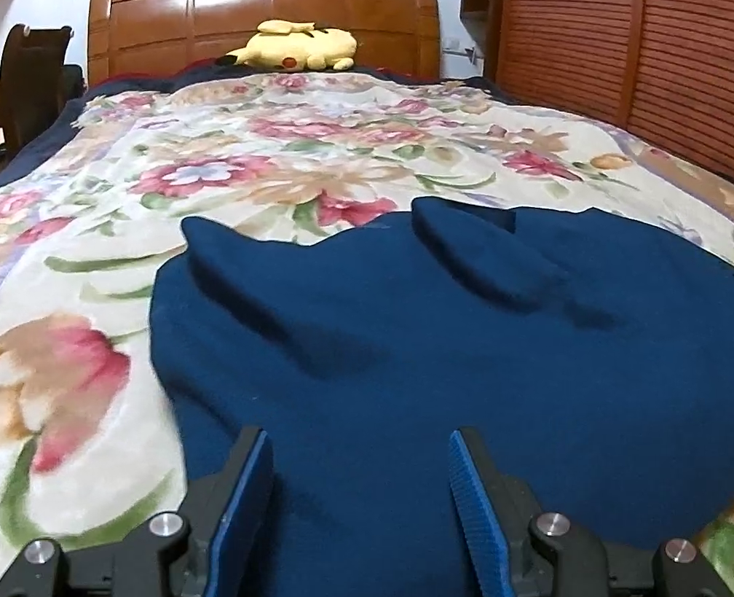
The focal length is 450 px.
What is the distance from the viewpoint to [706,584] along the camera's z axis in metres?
0.050

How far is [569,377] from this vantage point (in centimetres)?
20.5

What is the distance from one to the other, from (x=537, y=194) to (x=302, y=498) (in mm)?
532

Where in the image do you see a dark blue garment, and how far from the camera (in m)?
(440, 364), 0.218 m

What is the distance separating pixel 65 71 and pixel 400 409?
1.775 metres

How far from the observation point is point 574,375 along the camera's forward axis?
0.682 ft

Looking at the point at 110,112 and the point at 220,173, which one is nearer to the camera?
the point at 220,173

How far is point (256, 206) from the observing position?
473 mm

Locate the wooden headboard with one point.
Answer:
[258,6]

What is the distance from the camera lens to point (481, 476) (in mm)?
94

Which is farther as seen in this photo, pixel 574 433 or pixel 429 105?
pixel 429 105

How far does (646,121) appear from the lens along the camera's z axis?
0.940m

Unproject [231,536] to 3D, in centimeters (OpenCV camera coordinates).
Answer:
(-2.7, 4.6, 7.5)

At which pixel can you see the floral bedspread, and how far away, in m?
(90, 291), 0.316 m

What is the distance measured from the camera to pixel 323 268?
28.7cm

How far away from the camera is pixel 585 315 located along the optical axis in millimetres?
256

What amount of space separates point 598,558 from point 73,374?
28.5 cm

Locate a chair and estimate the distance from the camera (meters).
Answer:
[25, 85], 0.828 meters

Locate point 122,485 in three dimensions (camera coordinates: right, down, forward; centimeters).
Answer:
(-11.8, 8.9, 17.8)

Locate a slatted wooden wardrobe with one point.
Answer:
[694, 20]

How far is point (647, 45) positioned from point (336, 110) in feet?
2.840

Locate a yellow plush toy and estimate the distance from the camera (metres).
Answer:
[293, 46], 1.388 metres

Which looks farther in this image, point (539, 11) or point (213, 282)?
point (539, 11)
